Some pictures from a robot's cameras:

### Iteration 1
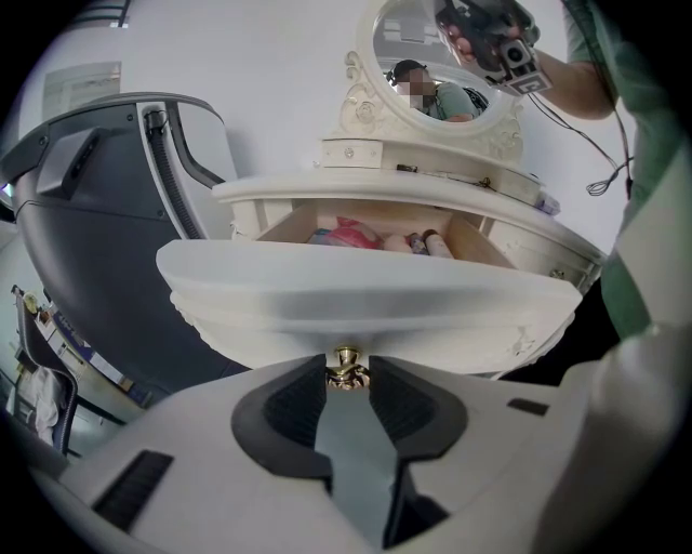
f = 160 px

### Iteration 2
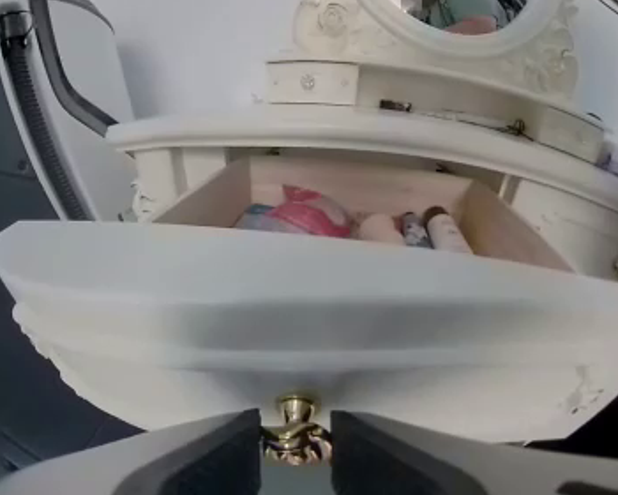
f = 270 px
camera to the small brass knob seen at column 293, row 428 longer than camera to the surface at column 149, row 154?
nope
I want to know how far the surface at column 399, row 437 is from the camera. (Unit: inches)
2.6
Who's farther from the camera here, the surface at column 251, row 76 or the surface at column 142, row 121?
surface at column 251, row 76
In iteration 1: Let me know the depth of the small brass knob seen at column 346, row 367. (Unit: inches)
3.8
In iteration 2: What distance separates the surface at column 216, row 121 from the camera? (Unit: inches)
9.9
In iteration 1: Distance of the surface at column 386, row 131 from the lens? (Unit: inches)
16.4
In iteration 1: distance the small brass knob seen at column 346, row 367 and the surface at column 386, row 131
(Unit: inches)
25.0
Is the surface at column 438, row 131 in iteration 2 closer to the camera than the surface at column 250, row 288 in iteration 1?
nope
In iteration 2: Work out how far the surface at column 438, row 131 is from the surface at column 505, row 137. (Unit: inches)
14.4
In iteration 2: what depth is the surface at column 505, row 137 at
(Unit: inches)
18.1
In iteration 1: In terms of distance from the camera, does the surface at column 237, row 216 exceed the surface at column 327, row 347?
yep
